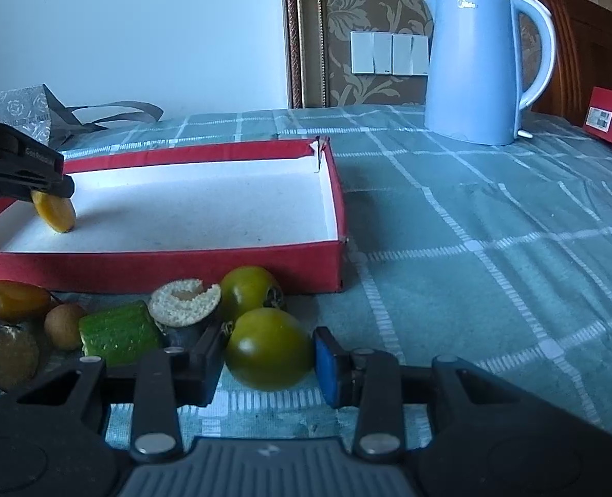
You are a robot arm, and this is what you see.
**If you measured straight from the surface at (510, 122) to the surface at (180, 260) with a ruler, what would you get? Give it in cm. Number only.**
50.7

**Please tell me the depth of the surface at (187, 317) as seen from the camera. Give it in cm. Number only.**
16.1

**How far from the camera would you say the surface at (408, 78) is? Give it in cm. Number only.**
74.6

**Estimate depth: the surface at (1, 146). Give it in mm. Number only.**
150

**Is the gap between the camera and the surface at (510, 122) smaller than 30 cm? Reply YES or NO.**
NO

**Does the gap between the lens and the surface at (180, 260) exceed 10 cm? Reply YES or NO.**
YES

